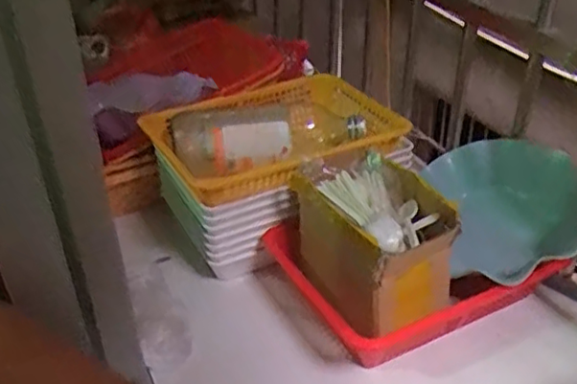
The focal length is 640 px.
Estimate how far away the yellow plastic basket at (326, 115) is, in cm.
84.0
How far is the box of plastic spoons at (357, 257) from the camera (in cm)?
71.0
